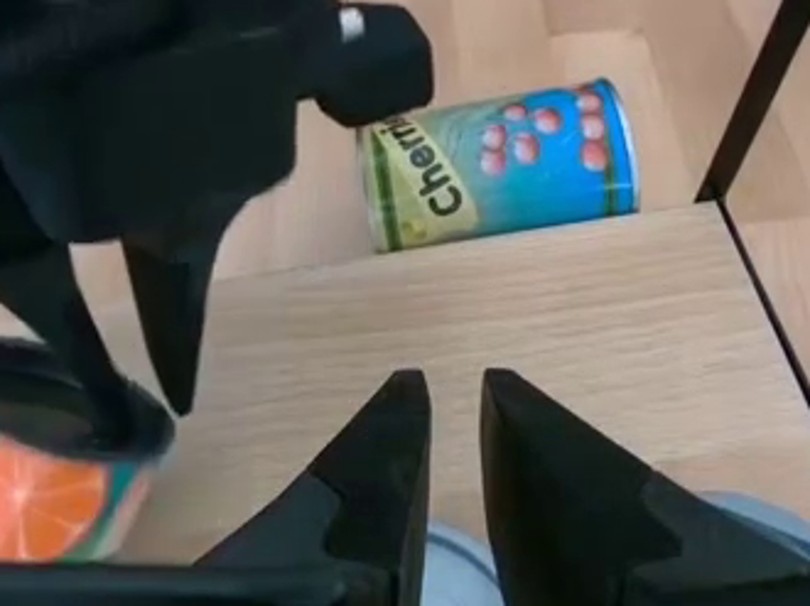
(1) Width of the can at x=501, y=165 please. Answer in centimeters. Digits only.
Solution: 5.0
